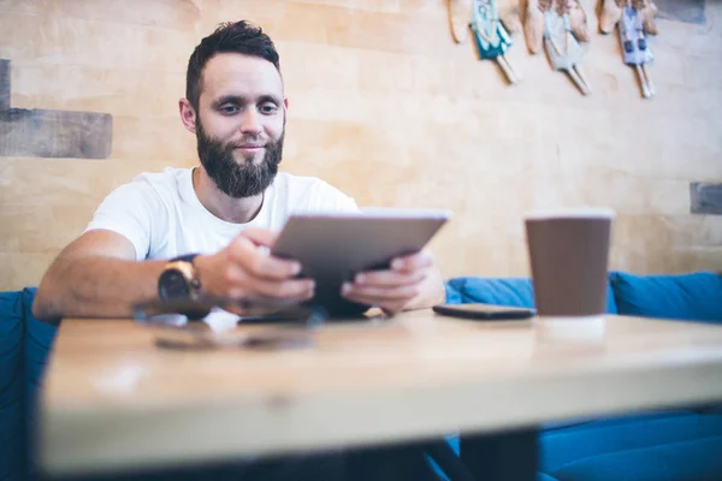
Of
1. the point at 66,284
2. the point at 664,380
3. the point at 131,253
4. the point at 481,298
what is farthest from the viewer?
the point at 481,298

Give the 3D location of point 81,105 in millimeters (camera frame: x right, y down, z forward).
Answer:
(-853, -413, 1749)

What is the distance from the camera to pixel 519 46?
2.26 metres

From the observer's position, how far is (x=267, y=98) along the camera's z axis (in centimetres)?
147

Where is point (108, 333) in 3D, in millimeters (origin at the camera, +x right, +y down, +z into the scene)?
(-275, 102, 626)

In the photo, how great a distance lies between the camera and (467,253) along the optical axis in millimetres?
2184

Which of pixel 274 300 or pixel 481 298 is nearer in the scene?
pixel 274 300

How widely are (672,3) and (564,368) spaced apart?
2665 mm

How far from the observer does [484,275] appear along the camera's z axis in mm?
2207

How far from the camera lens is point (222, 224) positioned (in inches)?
55.0

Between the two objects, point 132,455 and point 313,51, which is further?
point 313,51

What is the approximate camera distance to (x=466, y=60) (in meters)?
2.19

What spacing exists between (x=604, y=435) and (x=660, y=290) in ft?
2.79

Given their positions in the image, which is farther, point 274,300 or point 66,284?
point 66,284

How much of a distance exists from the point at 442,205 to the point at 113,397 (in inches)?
74.8

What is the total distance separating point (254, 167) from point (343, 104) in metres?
0.67

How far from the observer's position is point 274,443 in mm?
321

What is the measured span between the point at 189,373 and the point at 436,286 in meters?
0.81

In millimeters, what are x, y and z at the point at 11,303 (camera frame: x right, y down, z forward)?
(-941, 170, 1545)

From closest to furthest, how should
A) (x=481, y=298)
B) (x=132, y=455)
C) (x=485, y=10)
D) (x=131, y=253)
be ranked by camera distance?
1. (x=132, y=455)
2. (x=131, y=253)
3. (x=481, y=298)
4. (x=485, y=10)

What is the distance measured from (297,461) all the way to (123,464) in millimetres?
698

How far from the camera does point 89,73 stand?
5.78 ft

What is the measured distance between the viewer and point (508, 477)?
28.5 inches
